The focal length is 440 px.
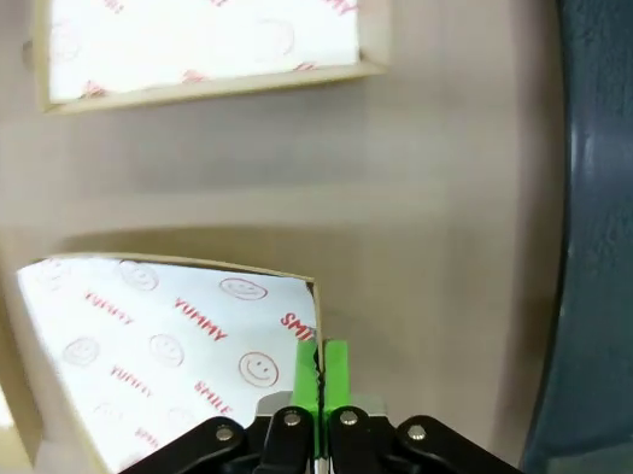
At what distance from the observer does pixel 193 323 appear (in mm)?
158

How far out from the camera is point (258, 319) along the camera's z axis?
0.155m

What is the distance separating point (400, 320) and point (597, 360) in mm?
105

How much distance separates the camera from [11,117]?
0.173 m

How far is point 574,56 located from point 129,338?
0.215 metres

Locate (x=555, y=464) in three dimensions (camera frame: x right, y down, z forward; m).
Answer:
(0.132, 0.124, 0.192)

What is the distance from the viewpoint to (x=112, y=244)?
0.186 m

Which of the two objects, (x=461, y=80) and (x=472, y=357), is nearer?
(x=461, y=80)

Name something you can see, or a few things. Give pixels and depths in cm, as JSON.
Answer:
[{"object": "printed paper liner", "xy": [169, 349], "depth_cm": 16.4}]

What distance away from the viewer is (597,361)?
7.06 inches

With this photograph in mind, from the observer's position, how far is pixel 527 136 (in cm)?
16.2

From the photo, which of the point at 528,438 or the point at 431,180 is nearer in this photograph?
the point at 431,180

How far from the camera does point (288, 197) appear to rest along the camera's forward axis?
17.5cm

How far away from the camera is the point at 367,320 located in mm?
187

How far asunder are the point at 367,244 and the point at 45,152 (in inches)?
6.09

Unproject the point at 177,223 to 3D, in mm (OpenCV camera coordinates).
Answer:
(-59, -6, 181)

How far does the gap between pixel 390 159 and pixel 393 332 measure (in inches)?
2.95

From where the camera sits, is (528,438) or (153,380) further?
(528,438)
